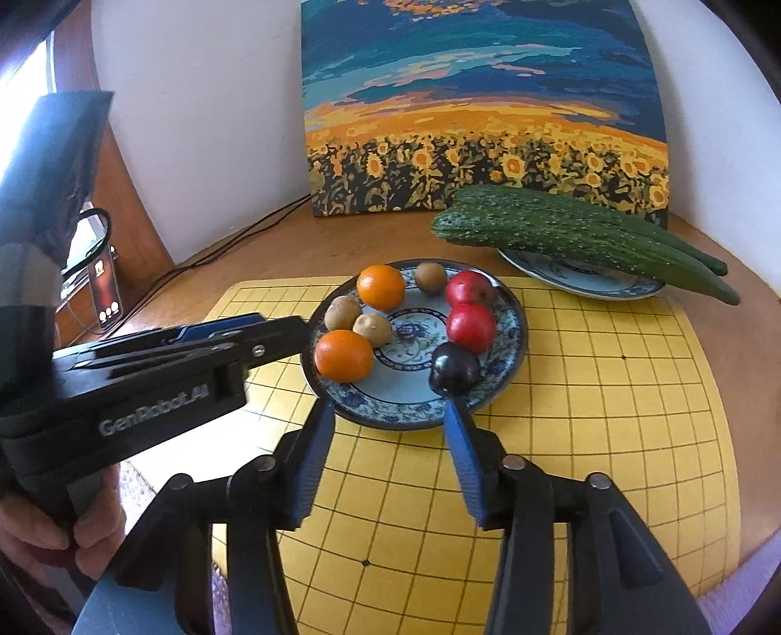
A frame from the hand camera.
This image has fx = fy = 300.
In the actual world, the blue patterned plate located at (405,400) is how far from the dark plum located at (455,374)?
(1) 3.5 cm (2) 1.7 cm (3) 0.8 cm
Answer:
1
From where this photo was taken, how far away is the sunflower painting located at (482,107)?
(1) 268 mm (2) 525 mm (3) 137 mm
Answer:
1
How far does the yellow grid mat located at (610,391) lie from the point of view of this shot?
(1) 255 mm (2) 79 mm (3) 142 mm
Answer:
3
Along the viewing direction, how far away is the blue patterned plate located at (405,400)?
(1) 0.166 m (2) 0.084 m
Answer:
1
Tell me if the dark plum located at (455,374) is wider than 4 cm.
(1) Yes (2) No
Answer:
2
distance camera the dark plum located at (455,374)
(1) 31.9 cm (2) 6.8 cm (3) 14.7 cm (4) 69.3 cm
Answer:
3
